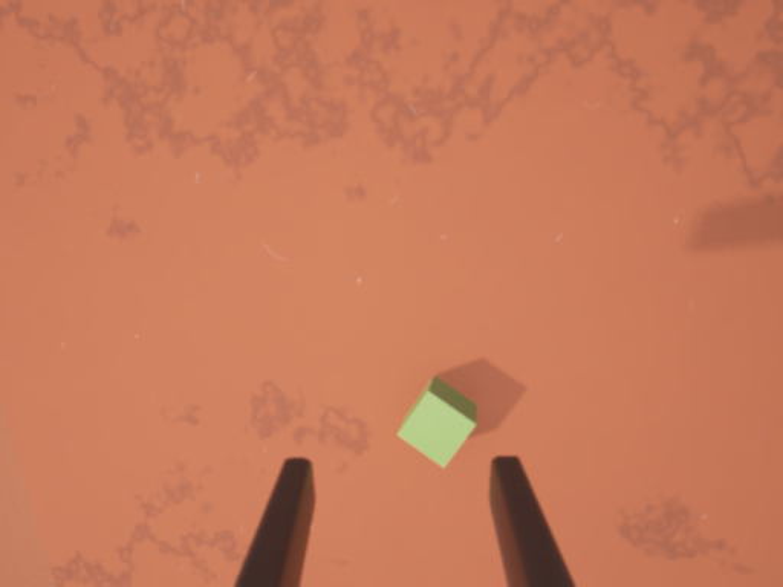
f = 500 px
<question>Give the straight-line distance between the cube and the tool tip. A rough figure will do.</question>
<answer>approx. 11 cm</answer>
<question>From fingertips to point column 407, row 38, what's the distance? A rough figure will do.</question>
<answer>approx. 20 cm</answer>
<question>How far are the tips of the gripper jaws from point column 751, row 430? A rough figure will do.</question>
<answer>approx. 20 cm</answer>
<question>How far is point column 14, row 408 from where the fingertips are? A rough figure will do.</question>
<answer>approx. 30 cm</answer>
